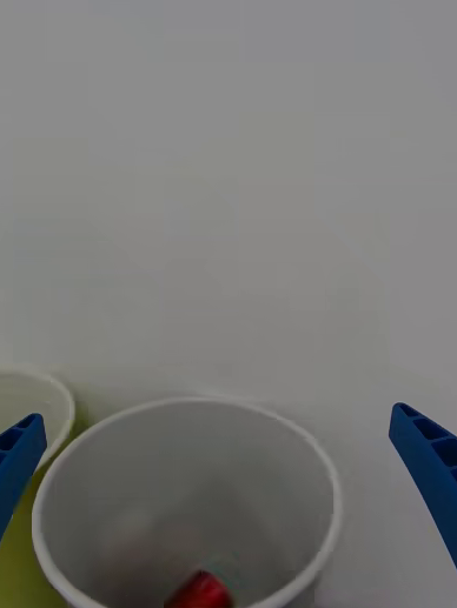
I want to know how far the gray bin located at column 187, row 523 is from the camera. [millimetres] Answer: Approximately 426 mm.
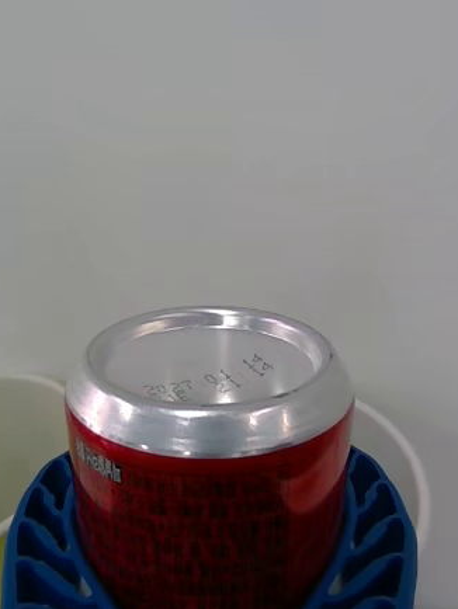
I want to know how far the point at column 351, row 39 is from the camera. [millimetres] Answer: Approximately 306 mm.
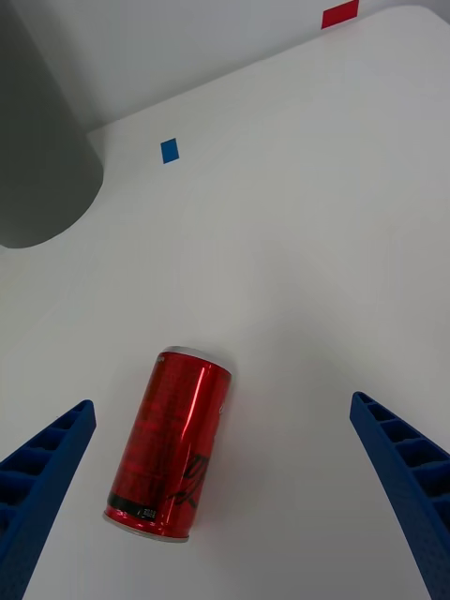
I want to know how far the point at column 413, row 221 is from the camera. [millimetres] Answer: Approximately 291 mm.
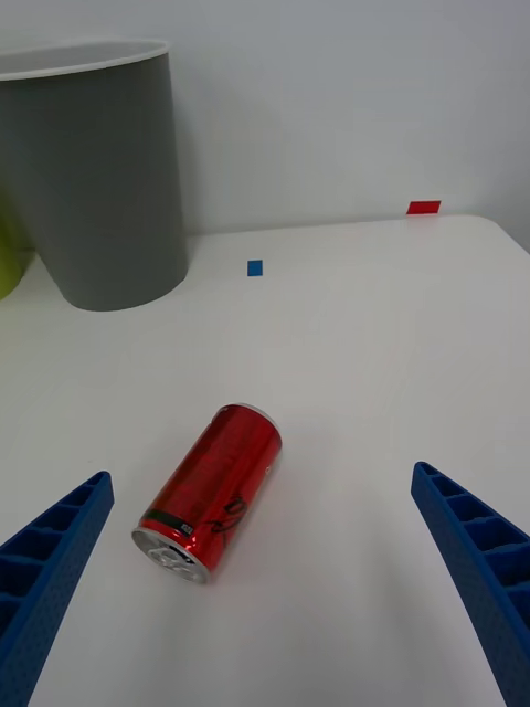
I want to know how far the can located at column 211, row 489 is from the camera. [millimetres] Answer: Approximately 252 mm.
